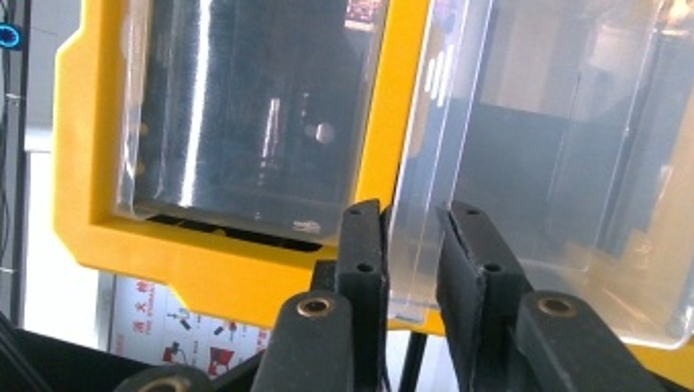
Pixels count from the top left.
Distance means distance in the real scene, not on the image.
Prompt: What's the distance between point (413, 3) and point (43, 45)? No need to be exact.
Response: roughly 180 centimetres

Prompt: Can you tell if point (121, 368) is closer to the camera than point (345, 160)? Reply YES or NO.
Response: NO

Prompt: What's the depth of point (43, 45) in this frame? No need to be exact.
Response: roughly 153 centimetres

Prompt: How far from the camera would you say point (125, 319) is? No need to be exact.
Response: roughly 148 centimetres

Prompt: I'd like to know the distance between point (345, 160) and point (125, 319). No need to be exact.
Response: roughly 158 centimetres

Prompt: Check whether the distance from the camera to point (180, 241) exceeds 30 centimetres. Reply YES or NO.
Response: NO

